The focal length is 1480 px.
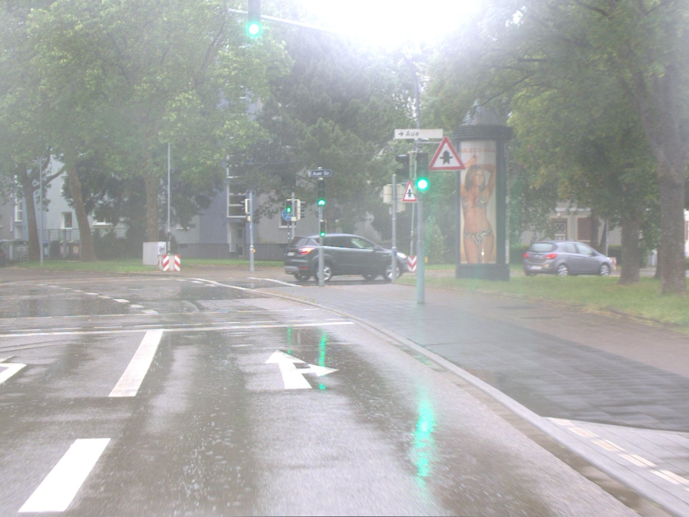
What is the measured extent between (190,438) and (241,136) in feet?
186

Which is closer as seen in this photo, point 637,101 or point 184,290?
point 637,101

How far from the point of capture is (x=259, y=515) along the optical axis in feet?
26.6

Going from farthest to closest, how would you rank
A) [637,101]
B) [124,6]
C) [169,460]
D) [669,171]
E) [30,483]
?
[124,6] → [669,171] → [637,101] → [169,460] → [30,483]

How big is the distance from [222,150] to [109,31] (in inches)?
291

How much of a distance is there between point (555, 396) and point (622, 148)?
78.5 ft

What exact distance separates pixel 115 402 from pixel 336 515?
595cm

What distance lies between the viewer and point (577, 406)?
1321 cm

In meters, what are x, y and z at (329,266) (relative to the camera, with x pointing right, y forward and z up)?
(-0.51, 50.34, -0.29)

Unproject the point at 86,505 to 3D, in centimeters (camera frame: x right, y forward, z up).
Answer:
(-149, 854, -142)

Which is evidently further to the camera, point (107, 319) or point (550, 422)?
point (107, 319)

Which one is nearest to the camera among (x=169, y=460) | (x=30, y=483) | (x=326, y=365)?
(x=30, y=483)

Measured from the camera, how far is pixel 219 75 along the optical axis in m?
77.1

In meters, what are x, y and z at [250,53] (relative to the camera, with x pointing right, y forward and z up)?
(-4.37, 68.44, 9.44)

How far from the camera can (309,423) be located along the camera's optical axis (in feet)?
39.8

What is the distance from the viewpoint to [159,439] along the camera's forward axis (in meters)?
11.2

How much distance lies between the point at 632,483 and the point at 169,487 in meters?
2.86

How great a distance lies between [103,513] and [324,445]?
316 centimetres

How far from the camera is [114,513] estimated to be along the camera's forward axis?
8127 millimetres

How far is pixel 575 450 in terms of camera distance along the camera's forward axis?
1062 centimetres

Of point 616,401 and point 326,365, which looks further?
point 326,365

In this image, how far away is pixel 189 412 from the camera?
42.3 ft

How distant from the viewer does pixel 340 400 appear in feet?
45.2
